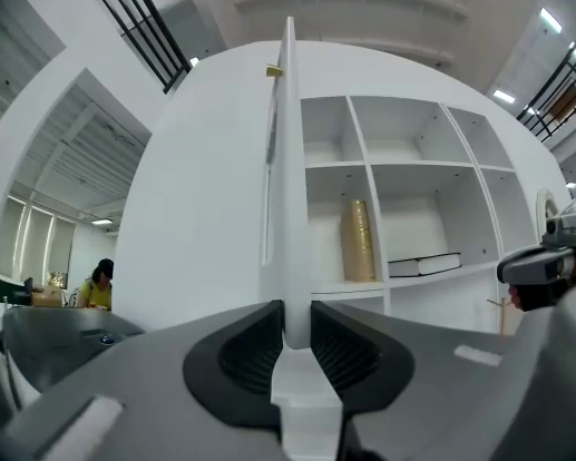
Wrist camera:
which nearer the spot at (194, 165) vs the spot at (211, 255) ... the spot at (211, 255)
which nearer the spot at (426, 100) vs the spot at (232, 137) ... the spot at (426, 100)
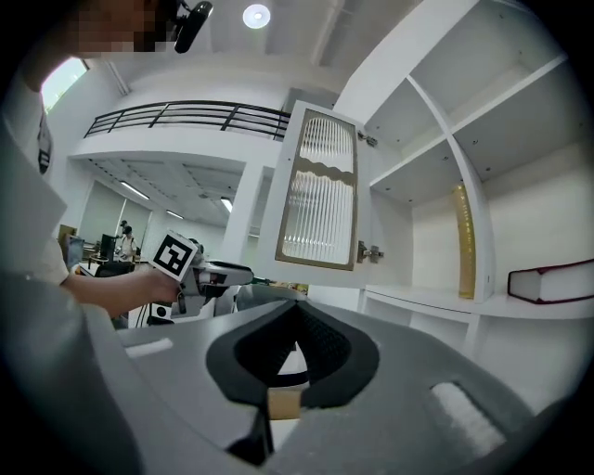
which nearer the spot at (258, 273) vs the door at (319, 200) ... the spot at (258, 273)
